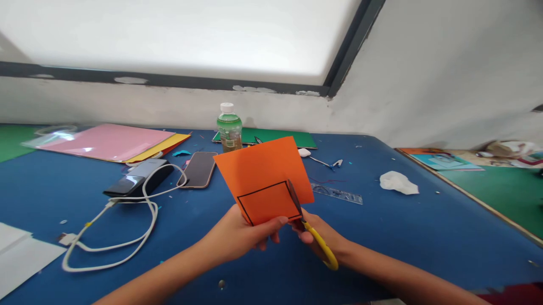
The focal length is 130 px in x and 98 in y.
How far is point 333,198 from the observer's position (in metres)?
0.354

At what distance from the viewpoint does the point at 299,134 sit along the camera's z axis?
0.608 meters

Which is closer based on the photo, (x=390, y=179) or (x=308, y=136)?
(x=390, y=179)

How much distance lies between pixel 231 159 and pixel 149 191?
0.296 meters

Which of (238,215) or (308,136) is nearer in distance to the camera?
(238,215)

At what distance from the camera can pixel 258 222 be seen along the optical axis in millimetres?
178

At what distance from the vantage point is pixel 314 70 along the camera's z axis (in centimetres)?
47.9

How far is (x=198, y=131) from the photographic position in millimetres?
579

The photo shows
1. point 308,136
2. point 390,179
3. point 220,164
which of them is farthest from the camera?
point 308,136

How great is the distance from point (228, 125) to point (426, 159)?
45.74 inches

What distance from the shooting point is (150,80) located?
17.63 inches

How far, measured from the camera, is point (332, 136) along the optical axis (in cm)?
63.6

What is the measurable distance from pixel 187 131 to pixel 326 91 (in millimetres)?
604

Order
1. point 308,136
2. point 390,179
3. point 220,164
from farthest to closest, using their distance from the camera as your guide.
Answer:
point 308,136, point 390,179, point 220,164

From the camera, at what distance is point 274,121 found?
61.4 centimetres

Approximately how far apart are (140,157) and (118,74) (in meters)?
0.365

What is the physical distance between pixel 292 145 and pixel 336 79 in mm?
511

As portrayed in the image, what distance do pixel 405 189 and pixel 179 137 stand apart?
0.780 m

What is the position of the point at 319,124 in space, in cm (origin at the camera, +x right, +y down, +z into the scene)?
(25.8, -18.4, 64.1)

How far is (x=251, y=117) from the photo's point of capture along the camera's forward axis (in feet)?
1.974

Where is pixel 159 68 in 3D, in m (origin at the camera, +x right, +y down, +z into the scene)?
(-0.334, -0.359, 0.424)

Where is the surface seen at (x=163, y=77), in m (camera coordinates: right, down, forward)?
(-0.341, -0.339, 0.447)
